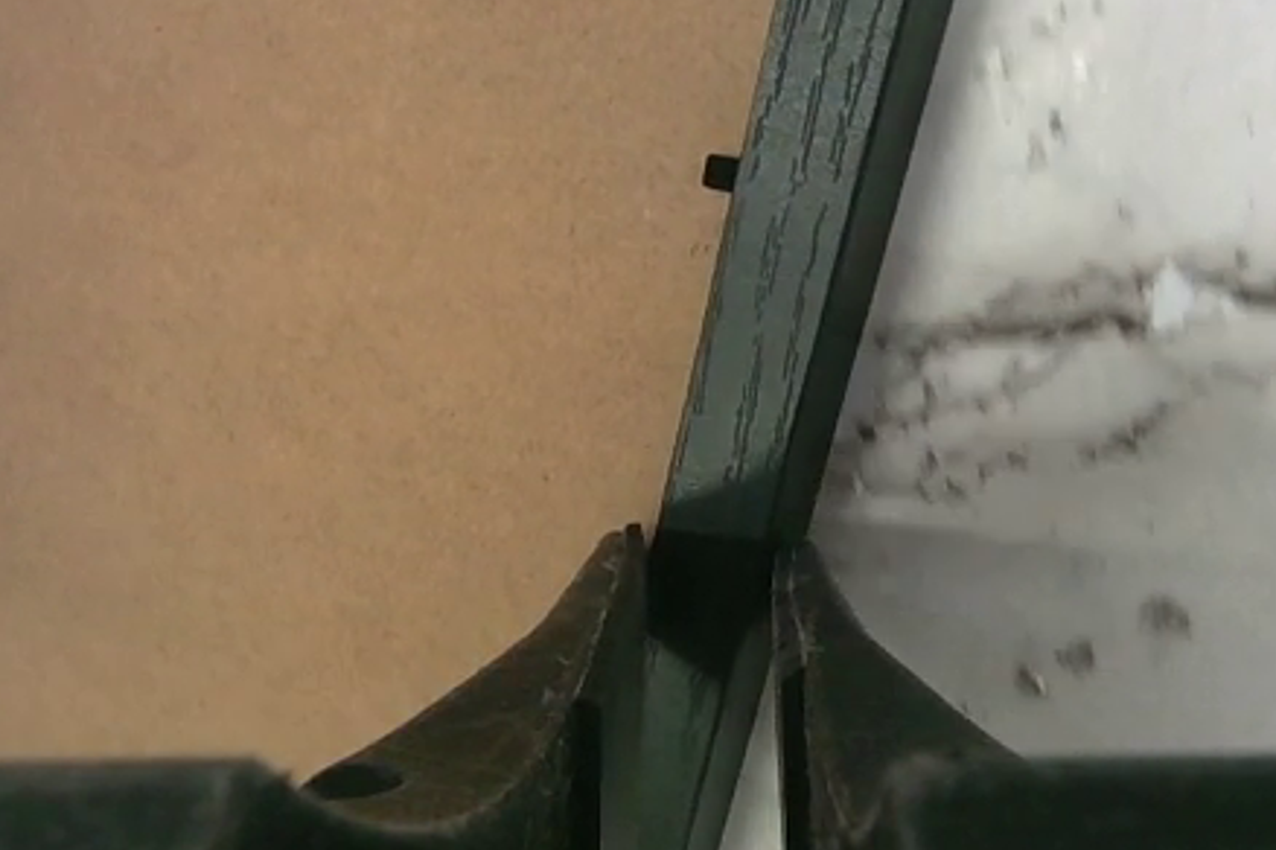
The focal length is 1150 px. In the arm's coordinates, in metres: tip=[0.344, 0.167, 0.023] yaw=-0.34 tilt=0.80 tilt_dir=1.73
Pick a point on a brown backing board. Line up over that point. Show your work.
Brown backing board: at (286, 59)
Spot straight below the gripper: (721, 565)
Error right in the picture: about -0.066 m
Error up in the picture: about 0.067 m
Picture right, in the arm's axes = (cos(yaw), sin(yaw)) = (cos(-0.34), sin(-0.34)) = (0.943, -0.333)
Picture up, in the arm's axes = (-sin(yaw), cos(yaw)) = (0.333, 0.943)
Move = error right * picture right + error up * picture up = -0.066 * (0.943, -0.333) + 0.067 * (0.333, 0.943) = (-0.040, 0.085) m
Target = tip + move = (0.344, 0.167) + (-0.040, 0.085) = (0.304, 0.252) m
Length of the move = sqrt((-0.040)^2 + 0.085^2) = 0.094 m
Lined up before the move (within 0.02 m)? 0.094 >= 0.02, so no
